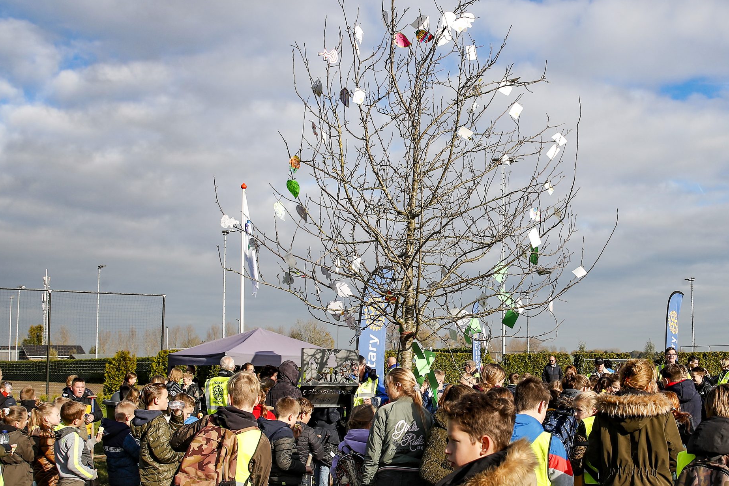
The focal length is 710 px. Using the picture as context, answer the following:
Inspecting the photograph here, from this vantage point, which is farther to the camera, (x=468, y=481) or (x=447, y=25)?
(x=447, y=25)

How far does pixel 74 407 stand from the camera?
6.64 metres

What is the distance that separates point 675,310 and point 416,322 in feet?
38.8

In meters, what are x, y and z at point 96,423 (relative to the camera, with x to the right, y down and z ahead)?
(-4.44, 2.99, 12.03)

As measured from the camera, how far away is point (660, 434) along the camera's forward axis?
4029 millimetres

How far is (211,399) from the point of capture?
985 cm

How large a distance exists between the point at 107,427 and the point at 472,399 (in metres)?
4.96

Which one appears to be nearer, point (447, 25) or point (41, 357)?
point (447, 25)

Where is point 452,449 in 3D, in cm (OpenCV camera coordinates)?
(33, 77, 262)

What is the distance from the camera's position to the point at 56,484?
275 inches

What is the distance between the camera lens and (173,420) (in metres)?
6.15

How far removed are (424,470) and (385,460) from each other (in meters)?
0.53

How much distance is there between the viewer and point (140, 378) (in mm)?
21331

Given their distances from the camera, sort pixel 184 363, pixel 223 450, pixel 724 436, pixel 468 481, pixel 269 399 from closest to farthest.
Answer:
pixel 468 481 → pixel 724 436 → pixel 223 450 → pixel 269 399 → pixel 184 363

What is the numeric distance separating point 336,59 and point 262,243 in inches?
61.1

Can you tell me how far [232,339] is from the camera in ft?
54.8

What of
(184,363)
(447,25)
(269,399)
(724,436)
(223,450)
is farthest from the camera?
(184,363)

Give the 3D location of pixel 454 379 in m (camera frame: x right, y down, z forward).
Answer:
(2.65, 4.00, 20.53)

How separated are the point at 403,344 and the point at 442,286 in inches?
22.6

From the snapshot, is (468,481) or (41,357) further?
(41,357)

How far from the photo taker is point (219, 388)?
9784 millimetres

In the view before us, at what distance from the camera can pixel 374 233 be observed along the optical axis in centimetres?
563

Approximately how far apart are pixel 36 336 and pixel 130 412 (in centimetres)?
1127
